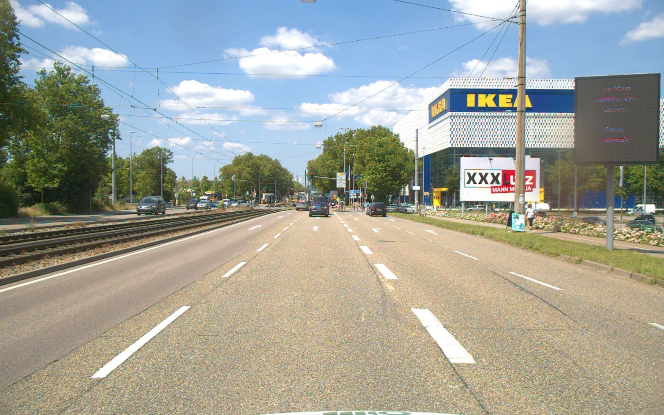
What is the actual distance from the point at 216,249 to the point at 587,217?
27299 mm

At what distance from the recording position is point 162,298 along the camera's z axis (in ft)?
28.2

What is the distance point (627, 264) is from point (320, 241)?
1086 cm

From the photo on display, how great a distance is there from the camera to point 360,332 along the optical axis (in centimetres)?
671

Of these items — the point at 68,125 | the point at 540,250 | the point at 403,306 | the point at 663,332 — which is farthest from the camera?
the point at 68,125

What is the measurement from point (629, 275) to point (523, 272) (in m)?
2.51

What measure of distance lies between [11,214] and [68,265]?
40476 millimetres

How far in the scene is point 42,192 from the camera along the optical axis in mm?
59278

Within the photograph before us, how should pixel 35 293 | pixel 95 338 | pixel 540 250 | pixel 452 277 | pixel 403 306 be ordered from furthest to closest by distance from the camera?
pixel 540 250 → pixel 452 277 → pixel 35 293 → pixel 403 306 → pixel 95 338

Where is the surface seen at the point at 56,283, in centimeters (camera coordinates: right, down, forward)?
(-505, 135, 1003)

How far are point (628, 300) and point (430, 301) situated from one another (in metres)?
3.54

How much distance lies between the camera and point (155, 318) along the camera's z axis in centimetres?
717

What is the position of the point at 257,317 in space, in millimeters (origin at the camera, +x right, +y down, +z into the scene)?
(-1058, 1434, 7394)

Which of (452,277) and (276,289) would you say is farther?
(452,277)

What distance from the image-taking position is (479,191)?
56.5 metres

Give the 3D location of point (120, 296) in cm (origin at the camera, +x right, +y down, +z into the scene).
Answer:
(-338, 137, 870)

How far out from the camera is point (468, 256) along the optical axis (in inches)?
661

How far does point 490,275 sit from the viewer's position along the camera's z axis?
12.3 metres

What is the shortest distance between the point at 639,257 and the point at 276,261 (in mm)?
10075

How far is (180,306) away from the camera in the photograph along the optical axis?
7979mm

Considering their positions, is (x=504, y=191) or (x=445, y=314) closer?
(x=445, y=314)

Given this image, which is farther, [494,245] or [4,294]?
[494,245]

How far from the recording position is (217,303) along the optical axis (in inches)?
327
